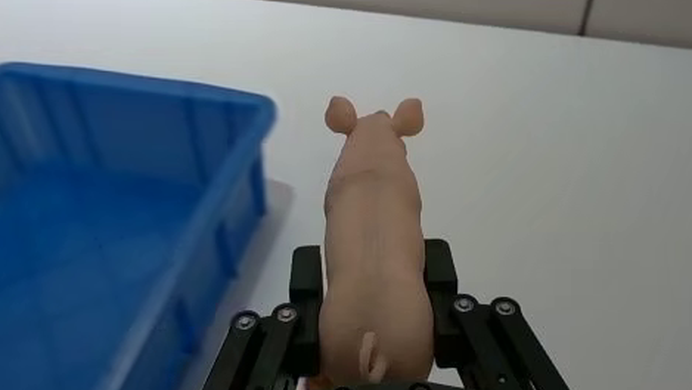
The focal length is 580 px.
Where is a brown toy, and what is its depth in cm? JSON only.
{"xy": [375, 327], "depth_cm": 14.1}
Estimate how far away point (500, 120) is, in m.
0.422
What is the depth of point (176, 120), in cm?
33.5
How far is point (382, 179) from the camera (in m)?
0.168
